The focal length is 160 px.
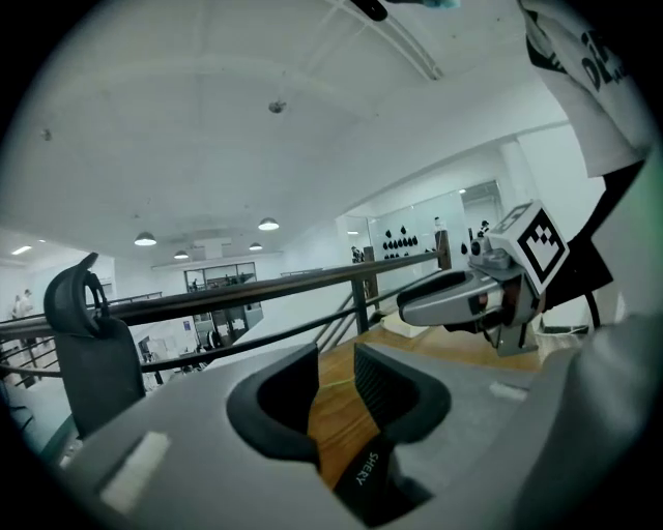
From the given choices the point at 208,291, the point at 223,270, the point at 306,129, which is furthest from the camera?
the point at 223,270

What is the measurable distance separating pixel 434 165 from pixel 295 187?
308.9 centimetres

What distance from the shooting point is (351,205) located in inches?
111.35

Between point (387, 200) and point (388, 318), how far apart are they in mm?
4156

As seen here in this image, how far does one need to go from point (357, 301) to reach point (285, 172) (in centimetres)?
335.1

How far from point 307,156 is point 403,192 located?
256.6cm

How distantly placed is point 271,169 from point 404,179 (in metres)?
2.557

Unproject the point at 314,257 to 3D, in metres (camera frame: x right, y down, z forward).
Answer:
(-0.541, -0.311, 4.406)

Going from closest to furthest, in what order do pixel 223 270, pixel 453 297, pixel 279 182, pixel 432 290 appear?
1. pixel 453 297
2. pixel 432 290
3. pixel 279 182
4. pixel 223 270

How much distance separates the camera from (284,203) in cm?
410.1

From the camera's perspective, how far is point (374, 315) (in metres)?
2.748

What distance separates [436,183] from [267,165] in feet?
12.524

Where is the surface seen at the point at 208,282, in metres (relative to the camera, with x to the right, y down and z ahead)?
(-4.163, 0.464, 4.425)

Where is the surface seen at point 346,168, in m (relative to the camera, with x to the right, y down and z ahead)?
(0.245, -1.891, 2.660)

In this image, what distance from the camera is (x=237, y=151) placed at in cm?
212.0

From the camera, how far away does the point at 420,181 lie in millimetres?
3218

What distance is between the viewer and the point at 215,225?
156.97 inches

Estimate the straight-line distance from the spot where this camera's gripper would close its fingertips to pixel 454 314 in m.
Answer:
0.104

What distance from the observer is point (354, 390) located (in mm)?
319

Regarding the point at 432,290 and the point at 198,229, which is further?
the point at 198,229

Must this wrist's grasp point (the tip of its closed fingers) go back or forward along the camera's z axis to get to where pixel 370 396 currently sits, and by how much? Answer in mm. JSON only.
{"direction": "back", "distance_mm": 34}

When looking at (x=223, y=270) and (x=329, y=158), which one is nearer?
(x=329, y=158)

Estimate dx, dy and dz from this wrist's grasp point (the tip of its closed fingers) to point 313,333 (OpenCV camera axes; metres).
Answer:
(-0.263, 0.781, 1.783)

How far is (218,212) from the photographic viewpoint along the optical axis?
3.506 metres

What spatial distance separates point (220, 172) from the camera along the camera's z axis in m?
2.388

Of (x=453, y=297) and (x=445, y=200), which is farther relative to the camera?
(x=445, y=200)

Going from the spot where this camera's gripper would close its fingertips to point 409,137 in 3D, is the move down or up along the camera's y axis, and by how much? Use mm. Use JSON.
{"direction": "up", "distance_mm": 1931}
